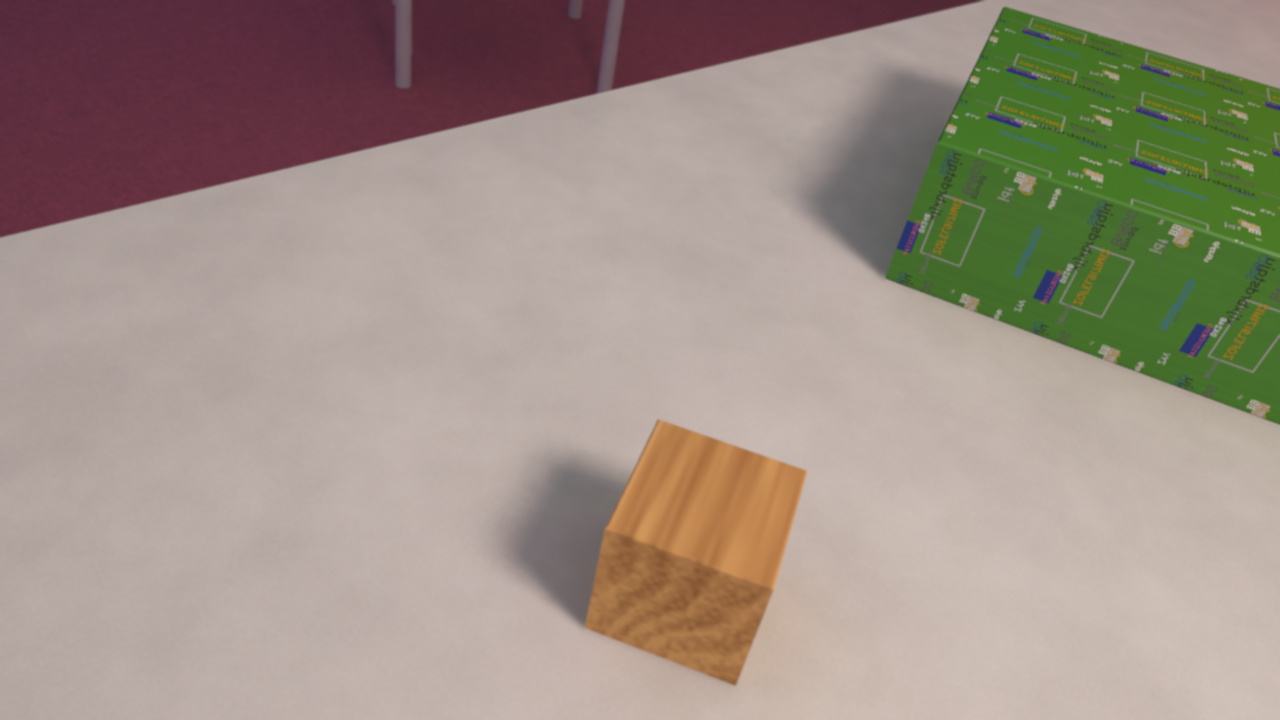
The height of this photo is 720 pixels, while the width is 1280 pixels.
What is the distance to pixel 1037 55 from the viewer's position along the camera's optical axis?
1.398 feet

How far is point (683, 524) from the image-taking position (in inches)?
8.82

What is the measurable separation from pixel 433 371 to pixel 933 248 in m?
0.188

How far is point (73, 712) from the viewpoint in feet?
0.690

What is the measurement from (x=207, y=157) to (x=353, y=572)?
1.504 metres

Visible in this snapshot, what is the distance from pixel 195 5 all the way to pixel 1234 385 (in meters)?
2.077

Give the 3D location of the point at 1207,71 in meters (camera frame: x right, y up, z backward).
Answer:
(0.252, 0.128, -0.444)

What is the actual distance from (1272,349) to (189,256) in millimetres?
364

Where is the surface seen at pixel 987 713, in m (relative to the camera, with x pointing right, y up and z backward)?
(0.085, -0.086, -0.245)

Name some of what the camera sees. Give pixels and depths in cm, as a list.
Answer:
- cube (694, 550): 21.9 cm

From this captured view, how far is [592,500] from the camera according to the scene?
0.277m

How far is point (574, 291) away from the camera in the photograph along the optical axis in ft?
1.144

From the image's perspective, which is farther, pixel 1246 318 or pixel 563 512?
pixel 1246 318

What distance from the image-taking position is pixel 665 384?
31.9 centimetres

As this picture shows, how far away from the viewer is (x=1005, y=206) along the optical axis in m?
0.350

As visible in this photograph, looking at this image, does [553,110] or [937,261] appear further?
[553,110]

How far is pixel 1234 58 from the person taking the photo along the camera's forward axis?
649 millimetres

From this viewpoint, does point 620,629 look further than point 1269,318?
No
